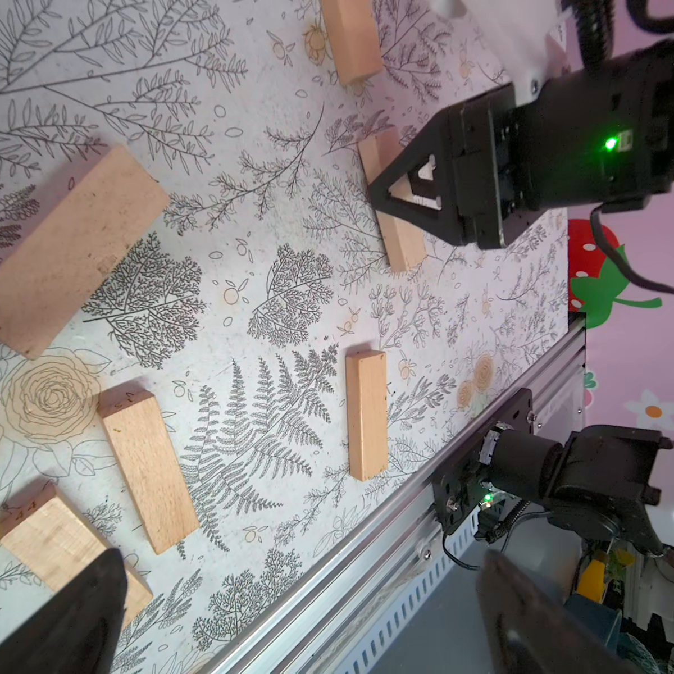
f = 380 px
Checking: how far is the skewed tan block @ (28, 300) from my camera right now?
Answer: 14.7 centimetres
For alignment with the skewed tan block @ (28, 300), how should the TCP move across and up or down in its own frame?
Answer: left by 10.8 centimetres, up by 3.8 centimetres
